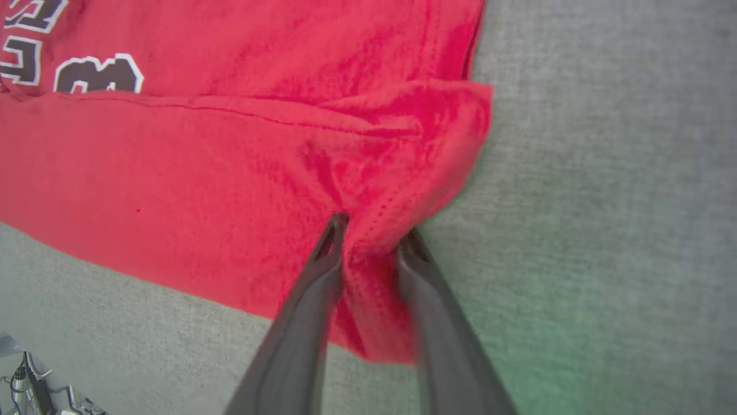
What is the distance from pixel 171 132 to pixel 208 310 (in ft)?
0.25

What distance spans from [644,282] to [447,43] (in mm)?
87

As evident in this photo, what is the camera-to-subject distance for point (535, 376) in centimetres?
8.3

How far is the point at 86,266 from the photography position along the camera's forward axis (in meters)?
0.15

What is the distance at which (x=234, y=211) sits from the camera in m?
0.11

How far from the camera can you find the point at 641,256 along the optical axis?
0.07 meters

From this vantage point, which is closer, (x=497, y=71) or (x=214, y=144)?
(x=497, y=71)

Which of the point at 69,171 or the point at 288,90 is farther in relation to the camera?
the point at 69,171

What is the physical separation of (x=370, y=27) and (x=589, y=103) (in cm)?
6.9

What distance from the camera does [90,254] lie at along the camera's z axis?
0.14m

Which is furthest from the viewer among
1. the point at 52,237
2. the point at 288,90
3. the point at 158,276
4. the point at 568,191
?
the point at 52,237

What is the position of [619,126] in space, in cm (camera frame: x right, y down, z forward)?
(6.9, -2.2, 7.4)

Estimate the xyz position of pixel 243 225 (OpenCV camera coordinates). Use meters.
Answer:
(-0.049, 0.008, 0.111)

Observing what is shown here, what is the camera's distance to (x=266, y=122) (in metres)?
0.10

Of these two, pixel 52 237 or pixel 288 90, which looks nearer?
pixel 288 90

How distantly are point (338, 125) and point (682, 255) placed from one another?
0.10 metres

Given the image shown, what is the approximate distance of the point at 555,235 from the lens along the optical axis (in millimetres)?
79

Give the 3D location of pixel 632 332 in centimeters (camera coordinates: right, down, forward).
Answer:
(7.4, 3.5, 7.5)

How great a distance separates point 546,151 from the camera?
7.9 cm

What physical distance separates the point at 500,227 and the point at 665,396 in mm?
66

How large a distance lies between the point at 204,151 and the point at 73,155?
0.09 m

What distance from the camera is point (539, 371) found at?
0.270 feet

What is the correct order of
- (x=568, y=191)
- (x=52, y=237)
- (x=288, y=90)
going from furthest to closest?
(x=52, y=237) → (x=288, y=90) → (x=568, y=191)
